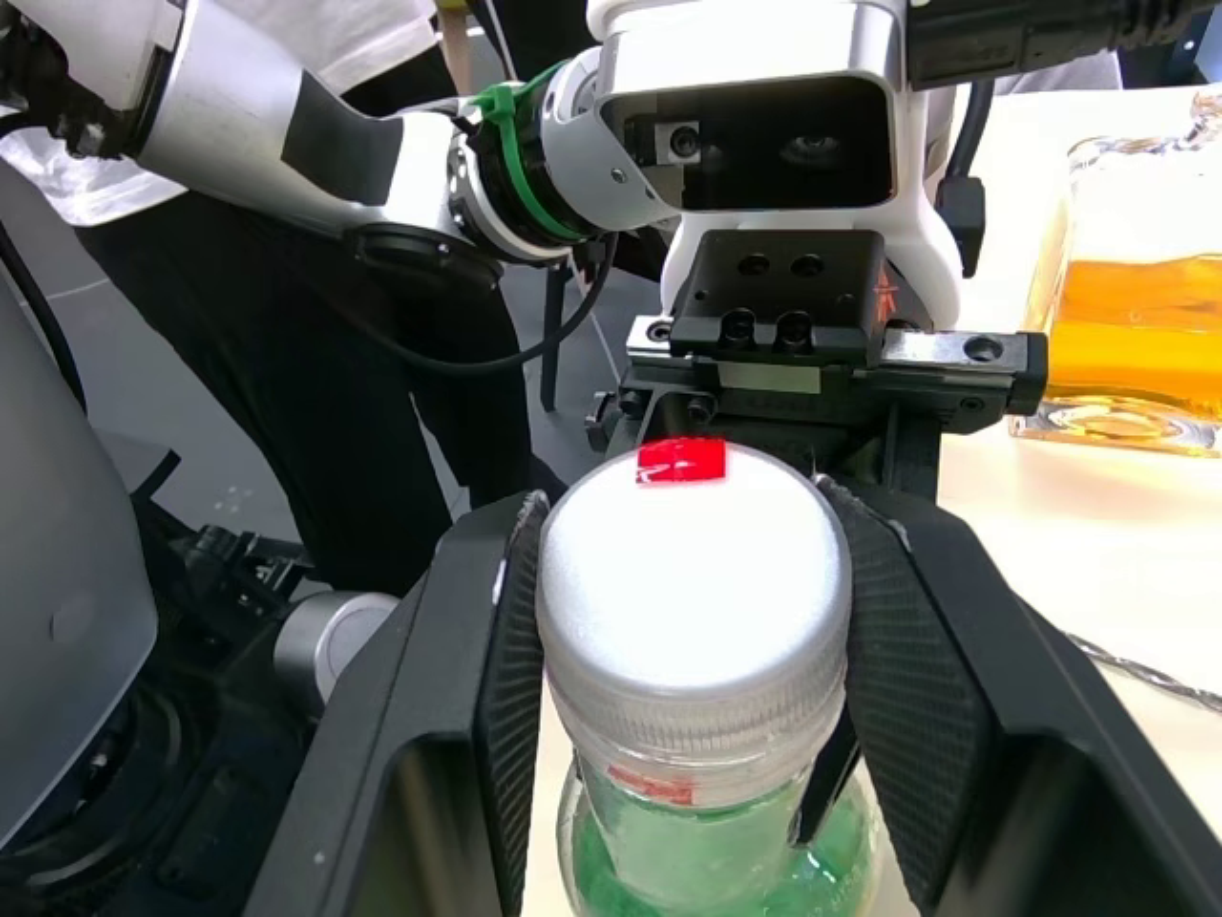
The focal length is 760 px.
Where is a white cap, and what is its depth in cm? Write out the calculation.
Pixel: (694, 600)
Endpoints: (685, 484), (711, 807)
Span in the image = √((711 − 685)² + (807 − 484)²) = 324 px
Actual span ≈ 3.8 cm
Depth = focal length × actual span ÷ span in the image = 760 × 3.8 ÷ 324 = 8.9 cm
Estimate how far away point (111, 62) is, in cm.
23.5
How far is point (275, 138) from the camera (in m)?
0.269
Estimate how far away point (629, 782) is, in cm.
8.8
